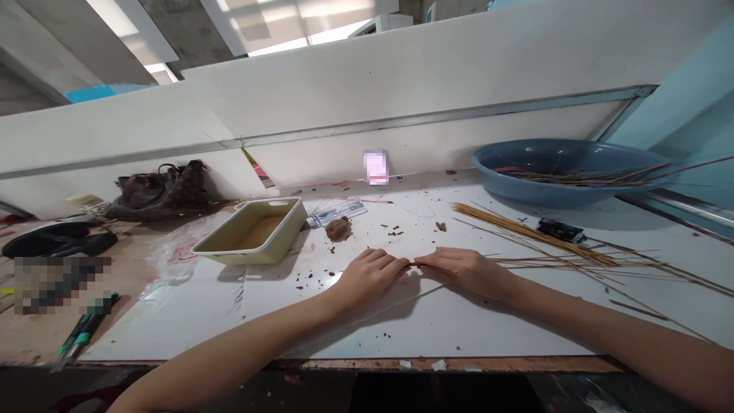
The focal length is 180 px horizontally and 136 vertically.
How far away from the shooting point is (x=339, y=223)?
47.6 cm

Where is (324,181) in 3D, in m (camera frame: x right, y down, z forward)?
(-0.172, -0.149, 0.796)

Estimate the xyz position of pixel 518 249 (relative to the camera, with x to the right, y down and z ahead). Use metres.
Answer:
(0.336, 0.125, 0.382)

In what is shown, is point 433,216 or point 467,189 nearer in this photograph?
point 433,216

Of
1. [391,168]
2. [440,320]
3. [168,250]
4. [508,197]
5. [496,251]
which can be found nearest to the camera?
[440,320]

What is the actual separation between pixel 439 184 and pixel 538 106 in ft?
1.28

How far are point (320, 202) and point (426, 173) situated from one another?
466 mm

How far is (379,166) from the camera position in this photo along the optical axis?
65.9 cm

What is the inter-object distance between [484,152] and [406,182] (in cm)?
27.8

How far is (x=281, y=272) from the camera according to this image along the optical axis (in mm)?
411

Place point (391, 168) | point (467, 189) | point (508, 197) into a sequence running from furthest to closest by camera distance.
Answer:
point (391, 168) > point (467, 189) > point (508, 197)

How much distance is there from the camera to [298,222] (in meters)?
0.51

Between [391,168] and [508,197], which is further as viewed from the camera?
[391,168]

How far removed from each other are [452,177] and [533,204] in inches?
10.73

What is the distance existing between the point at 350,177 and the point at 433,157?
13.77 inches

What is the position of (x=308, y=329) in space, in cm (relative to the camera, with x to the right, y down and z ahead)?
(-8.2, 24.7, 26.8)

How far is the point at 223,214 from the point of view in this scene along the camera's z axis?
57.1 cm

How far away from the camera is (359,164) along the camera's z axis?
71.1cm

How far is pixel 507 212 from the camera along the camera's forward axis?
48.7 cm

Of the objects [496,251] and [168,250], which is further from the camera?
[168,250]

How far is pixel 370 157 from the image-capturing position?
2.080ft

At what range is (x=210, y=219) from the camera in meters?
0.62

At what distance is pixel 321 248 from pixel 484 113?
0.69 m
